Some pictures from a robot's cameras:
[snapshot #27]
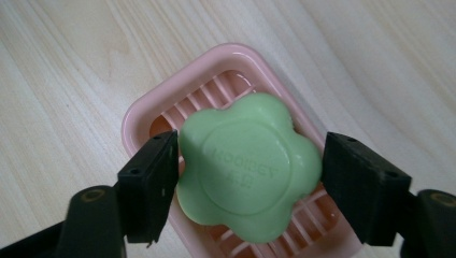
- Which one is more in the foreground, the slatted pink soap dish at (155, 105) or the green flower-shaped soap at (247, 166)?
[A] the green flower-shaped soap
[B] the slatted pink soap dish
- [A] the green flower-shaped soap
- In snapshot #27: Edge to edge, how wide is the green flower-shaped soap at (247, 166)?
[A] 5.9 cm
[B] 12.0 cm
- [A] 5.9 cm
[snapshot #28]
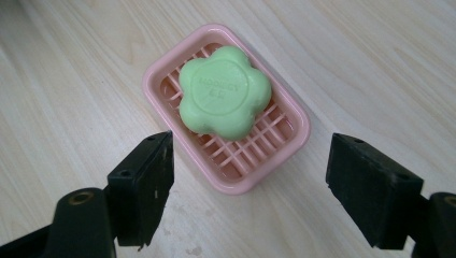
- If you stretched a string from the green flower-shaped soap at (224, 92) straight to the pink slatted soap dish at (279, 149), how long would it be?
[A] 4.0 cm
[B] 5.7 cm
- [B] 5.7 cm
